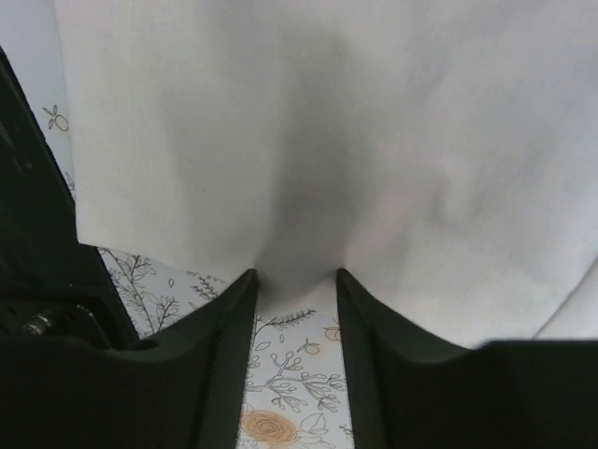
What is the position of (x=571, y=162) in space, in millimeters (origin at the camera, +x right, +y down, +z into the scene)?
(83, -20, 110)

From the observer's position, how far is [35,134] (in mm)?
142

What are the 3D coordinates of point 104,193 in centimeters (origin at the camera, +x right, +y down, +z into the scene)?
(-8.1, -1.5, 15.1)

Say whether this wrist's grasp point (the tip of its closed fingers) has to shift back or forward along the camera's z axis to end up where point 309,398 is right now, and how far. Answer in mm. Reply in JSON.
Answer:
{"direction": "forward", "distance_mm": 58}

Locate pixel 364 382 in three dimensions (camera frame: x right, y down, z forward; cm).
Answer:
(1.5, 3.4, 8.1)

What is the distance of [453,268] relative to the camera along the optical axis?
140 mm

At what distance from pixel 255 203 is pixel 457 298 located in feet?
0.29

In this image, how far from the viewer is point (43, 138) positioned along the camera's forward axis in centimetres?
14.2

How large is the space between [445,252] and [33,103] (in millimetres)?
162

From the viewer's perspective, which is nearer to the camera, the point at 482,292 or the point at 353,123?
the point at 353,123

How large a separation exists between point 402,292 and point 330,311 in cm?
3.3

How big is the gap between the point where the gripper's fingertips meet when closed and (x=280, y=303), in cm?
2.5

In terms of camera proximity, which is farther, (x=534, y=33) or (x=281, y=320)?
(x=281, y=320)

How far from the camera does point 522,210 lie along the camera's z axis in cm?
12.2

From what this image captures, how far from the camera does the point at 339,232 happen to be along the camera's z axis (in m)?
0.14

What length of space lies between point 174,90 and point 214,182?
3.5 centimetres

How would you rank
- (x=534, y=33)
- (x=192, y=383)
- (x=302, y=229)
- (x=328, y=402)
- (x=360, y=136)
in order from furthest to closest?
(x=328, y=402), (x=302, y=229), (x=360, y=136), (x=534, y=33), (x=192, y=383)

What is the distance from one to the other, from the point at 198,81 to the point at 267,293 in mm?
92

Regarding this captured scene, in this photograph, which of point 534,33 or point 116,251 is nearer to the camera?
point 534,33

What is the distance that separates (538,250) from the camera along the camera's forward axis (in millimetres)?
129

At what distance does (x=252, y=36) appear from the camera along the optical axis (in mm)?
108

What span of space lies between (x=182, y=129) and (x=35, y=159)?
70mm

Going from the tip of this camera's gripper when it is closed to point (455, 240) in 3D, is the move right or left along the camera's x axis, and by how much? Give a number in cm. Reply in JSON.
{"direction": "right", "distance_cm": 5.8}

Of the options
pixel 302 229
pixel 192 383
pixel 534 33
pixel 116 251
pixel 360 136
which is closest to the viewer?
pixel 192 383

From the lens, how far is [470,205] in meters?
0.12

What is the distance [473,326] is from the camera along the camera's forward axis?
0.509 feet

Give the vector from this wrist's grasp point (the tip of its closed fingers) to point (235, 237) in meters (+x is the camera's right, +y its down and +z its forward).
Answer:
(-0.025, -0.016, 0.002)
